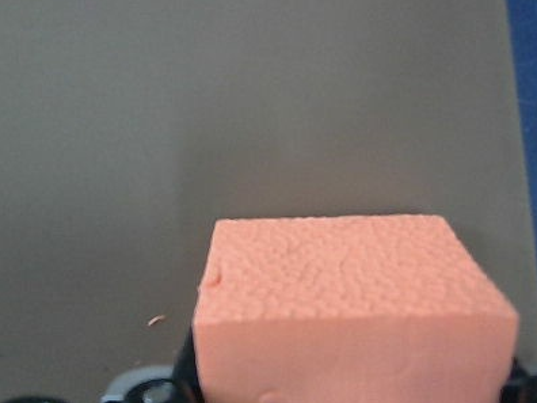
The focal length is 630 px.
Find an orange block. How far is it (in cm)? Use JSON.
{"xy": [354, 338], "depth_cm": 11.1}
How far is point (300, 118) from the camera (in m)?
0.162
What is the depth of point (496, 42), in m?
0.159
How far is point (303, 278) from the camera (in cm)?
12.5
